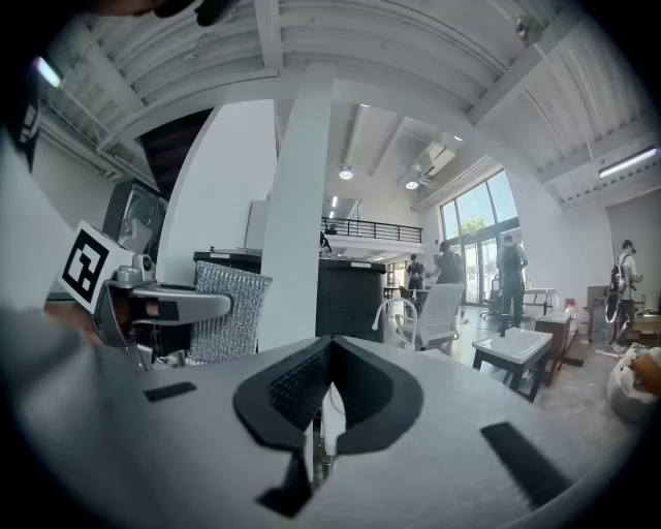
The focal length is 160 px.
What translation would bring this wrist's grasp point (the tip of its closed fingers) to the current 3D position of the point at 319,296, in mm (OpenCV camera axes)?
(-80, 154, 724)

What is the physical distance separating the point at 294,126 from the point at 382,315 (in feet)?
3.961

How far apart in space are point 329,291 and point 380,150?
6.231 m

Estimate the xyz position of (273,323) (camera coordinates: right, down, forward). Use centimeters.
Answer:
(-22.3, 23.4, 50.6)

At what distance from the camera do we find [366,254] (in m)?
7.225

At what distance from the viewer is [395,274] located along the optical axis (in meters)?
6.029

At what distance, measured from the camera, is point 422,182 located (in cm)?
572.5

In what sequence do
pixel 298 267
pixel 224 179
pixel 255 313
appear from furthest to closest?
pixel 224 179 > pixel 298 267 > pixel 255 313

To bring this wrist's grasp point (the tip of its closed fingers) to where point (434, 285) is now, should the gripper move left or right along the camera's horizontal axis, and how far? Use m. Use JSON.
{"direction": "right", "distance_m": 0.820}

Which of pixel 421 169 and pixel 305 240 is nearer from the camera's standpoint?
pixel 305 240

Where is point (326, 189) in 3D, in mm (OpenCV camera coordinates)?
(-374, -2950, 6315)

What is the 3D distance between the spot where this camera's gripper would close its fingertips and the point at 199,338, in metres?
0.142

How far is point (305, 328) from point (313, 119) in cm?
96.5

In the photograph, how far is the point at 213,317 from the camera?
124 millimetres

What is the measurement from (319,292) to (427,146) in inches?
238.54

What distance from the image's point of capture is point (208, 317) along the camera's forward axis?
0.120 m

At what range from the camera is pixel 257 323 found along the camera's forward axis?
6.45 inches

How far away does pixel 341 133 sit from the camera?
15.306 ft

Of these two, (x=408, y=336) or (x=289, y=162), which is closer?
(x=289, y=162)

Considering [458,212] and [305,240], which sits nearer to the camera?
[305,240]

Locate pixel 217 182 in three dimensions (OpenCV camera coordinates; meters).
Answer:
(-0.992, -0.638, 1.037)

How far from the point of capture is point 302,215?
56.6 cm

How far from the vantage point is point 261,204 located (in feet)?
6.584

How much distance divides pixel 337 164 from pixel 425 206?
4587 millimetres

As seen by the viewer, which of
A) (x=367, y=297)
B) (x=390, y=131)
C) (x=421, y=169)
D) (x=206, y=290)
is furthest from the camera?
(x=421, y=169)

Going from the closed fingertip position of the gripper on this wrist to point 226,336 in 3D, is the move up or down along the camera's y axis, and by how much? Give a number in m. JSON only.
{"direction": "down", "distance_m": 0.034}

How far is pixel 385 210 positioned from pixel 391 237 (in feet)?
4.256
